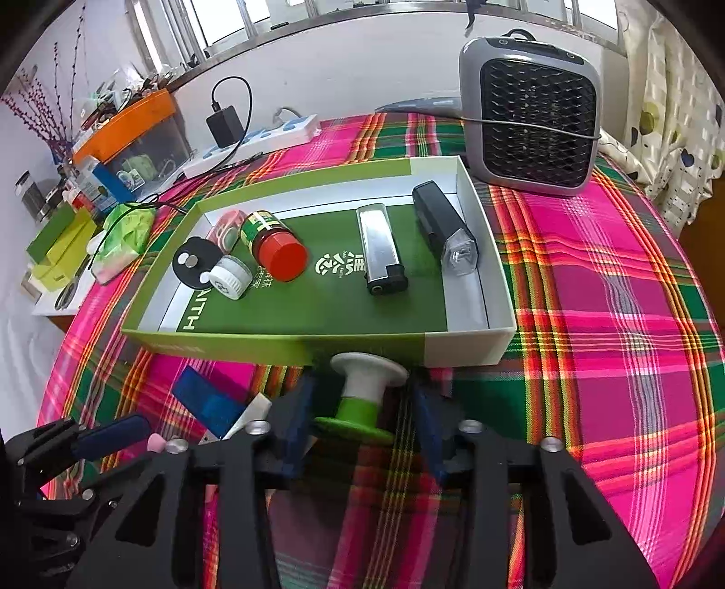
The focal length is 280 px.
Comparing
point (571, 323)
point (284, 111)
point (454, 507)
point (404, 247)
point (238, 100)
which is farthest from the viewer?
point (238, 100)

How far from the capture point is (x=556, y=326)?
4.91 inches

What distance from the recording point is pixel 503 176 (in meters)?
0.19

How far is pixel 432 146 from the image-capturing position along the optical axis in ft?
0.89

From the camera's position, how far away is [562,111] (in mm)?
123

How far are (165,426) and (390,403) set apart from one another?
144mm

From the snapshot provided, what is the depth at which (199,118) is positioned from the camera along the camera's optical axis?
484mm

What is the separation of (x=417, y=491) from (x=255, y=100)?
27.19 inches

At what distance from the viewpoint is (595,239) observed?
0.15m

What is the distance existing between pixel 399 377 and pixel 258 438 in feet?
0.20

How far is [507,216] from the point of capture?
0.593ft

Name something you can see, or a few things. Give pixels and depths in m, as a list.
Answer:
- white-and-green plastic spool (363, 399): 0.103 m
- green cardboard tray (281, 345): 0.119 m

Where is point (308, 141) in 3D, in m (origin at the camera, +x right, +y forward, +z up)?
(-0.075, 0.349, 0.232)

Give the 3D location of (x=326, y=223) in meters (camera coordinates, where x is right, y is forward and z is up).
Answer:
(-0.027, 0.208, 0.061)

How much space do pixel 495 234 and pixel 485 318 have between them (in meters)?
0.07

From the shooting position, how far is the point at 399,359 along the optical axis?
0.12m

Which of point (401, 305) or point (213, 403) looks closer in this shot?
point (213, 403)

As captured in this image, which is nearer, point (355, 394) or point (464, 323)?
point (355, 394)
